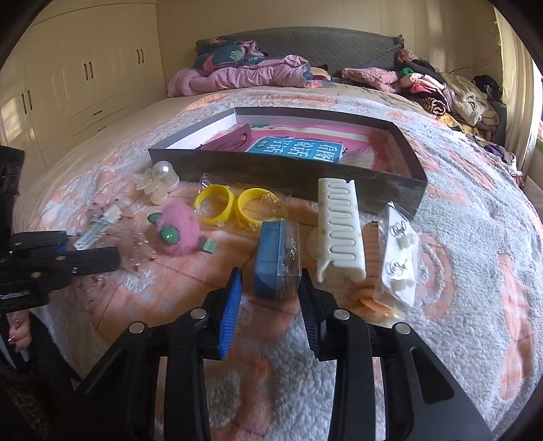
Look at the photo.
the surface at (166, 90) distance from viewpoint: 88.5 inches
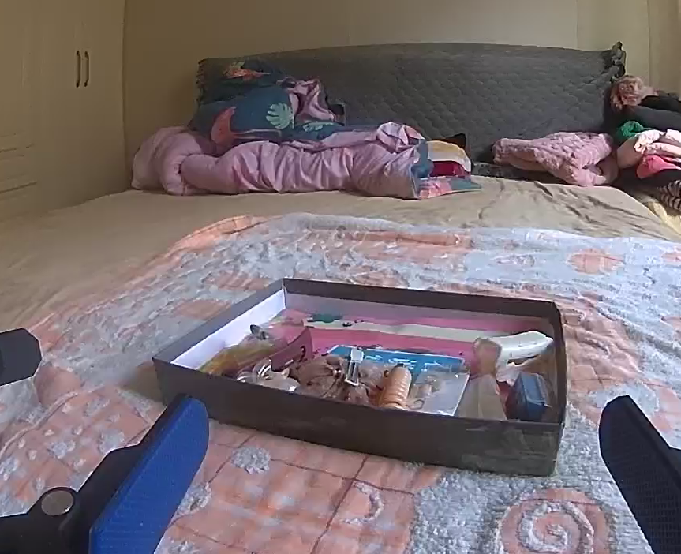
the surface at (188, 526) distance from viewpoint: 9.6 inches
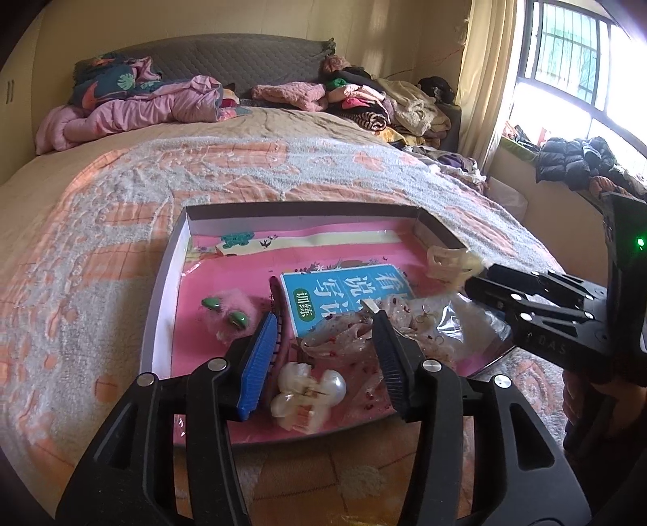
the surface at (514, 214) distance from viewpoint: 49.6 inches
